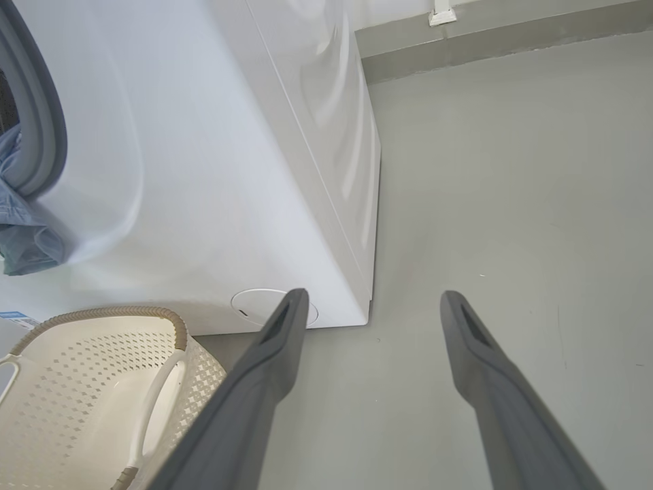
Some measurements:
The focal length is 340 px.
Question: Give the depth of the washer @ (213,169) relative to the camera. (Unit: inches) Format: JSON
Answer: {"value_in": 10}

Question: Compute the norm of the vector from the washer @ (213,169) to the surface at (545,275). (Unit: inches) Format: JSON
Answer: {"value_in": 16}

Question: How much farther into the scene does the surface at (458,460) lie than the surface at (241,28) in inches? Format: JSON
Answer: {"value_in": 5}

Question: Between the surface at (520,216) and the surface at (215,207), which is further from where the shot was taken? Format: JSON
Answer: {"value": "surface at (520,216)"}

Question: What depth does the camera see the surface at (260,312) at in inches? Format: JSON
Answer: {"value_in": 18}

